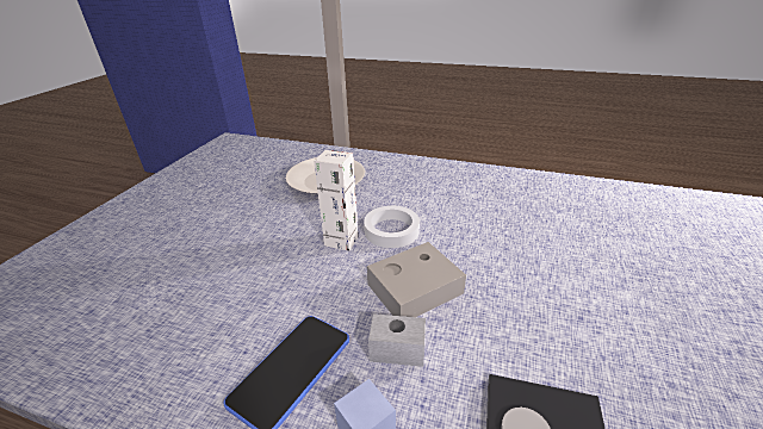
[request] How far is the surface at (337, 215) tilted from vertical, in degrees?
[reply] 0°.
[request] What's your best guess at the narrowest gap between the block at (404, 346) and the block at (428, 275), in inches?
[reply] 0.8 inches.
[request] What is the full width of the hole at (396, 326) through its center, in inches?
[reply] 0.8 inches.
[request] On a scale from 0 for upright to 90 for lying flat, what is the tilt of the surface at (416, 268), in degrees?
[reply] 90°.
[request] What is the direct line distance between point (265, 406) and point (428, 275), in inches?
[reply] 10.7 inches.
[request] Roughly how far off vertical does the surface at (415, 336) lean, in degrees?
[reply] 90°.
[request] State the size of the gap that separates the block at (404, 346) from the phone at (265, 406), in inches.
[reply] 1.2 inches.
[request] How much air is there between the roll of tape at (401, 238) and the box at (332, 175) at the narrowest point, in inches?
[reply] 0.5 inches.
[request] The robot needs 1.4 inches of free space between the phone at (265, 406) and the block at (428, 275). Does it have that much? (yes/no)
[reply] Yes.
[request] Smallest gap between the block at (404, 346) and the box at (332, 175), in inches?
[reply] 7.4 inches.
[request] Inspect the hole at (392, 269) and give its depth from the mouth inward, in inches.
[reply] 0.2 inches.
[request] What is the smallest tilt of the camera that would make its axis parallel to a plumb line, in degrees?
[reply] 56°.
